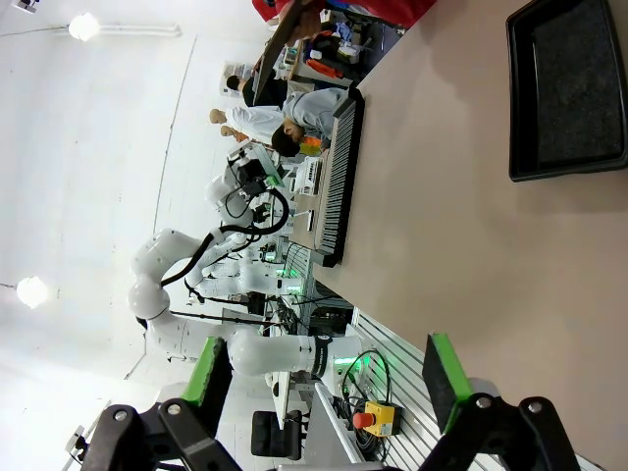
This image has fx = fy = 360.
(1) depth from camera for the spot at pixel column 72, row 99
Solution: 4202 millimeters
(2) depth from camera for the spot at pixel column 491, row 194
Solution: 360 millimeters
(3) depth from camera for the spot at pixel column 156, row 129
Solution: 4591 millimeters
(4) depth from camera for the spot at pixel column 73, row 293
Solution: 4560 millimeters
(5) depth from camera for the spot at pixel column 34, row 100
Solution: 4004 millimeters
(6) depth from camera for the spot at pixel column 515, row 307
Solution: 299 millimeters
